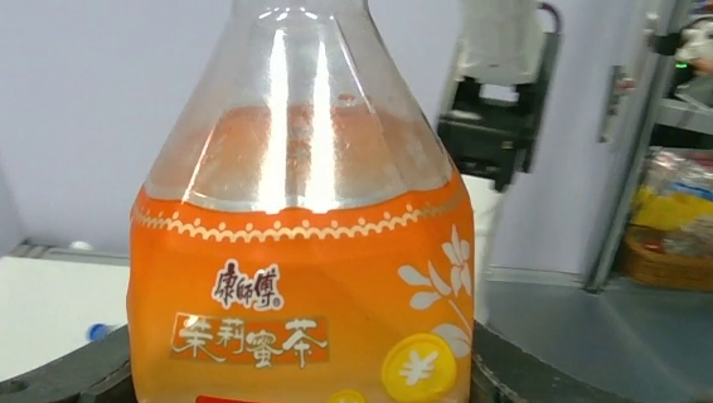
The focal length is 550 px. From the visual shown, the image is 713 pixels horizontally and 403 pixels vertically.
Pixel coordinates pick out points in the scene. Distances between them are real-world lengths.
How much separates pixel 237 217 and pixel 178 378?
1.05 inches

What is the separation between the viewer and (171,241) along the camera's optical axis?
0.276ft

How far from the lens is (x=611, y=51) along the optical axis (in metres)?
0.803

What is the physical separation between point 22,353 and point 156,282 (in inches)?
32.71

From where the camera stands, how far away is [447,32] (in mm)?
771

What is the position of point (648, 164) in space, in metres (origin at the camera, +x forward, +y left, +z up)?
(0.793, -0.417, 0.053)

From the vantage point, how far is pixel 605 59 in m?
0.808

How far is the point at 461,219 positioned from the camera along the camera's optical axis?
98 millimetres

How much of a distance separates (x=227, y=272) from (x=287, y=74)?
34 millimetres

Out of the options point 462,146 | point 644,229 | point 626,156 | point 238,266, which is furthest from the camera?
point 644,229

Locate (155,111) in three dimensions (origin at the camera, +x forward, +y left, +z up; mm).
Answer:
(875, 325, 145)

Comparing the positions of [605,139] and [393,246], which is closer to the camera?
[393,246]

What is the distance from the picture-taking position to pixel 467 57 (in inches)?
18.31

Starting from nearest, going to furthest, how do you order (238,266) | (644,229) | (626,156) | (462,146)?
(238,266), (462,146), (626,156), (644,229)

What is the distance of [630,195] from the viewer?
81.9 cm

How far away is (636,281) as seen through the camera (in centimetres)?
89.9

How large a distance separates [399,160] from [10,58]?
0.972 meters

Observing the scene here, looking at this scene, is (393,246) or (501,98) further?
(501,98)

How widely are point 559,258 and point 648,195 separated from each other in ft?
0.565

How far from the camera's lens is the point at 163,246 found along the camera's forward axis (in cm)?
8.5

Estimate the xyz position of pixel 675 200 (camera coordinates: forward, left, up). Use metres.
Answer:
(0.913, -0.526, 0.000)

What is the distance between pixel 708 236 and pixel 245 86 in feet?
3.294
